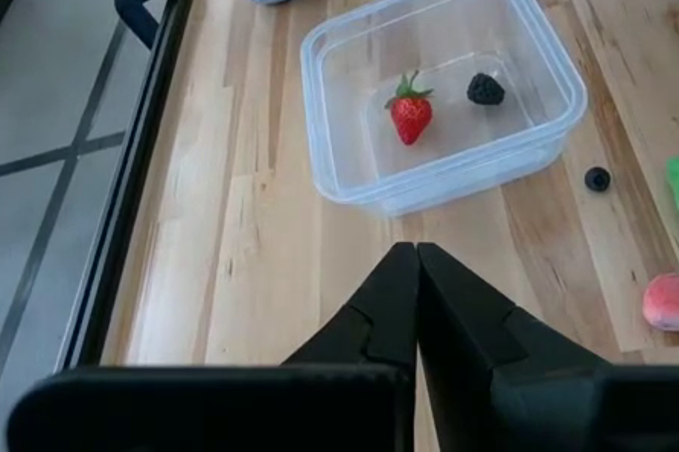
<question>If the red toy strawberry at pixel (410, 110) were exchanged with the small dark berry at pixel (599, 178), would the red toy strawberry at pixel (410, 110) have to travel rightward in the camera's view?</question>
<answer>Yes</answer>
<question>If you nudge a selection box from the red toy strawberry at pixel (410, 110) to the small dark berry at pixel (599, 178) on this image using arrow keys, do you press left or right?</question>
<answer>Right</answer>
